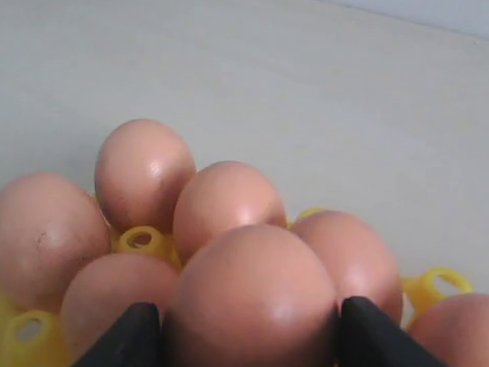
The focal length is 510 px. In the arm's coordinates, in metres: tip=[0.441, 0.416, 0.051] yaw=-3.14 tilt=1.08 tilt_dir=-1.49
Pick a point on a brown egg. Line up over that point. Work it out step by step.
Brown egg: at (253, 268)
Spot straight below the gripper: (248, 339)
Gap right in the picture ≈ 0.003 m
Gap up in the picture ≈ 0.005 m
Picture right, in the arm's axes = (cos(yaw), sin(yaw)) = (cos(-3.14), sin(-3.14)) = (-1.000, -0.002)
Picture up, in the arm's axes = (-sin(yaw), cos(yaw)) = (0.002, -1.000)
Move = gap right * picture right + gap up * picture up = 0.003 * (-1.000, -0.002) + 0.005 * (0.002, -1.000) = (-0.003, -0.005) m
New position = tip + move = (0.441, 0.416) + (-0.003, -0.005) = (0.438, 0.411) m
Distance to move = sqrt((-0.003)^2 + (-0.005)^2) = 0.006 m
Lined up before the move (within 0.02 m)? 0.006 < 0.02, so yes
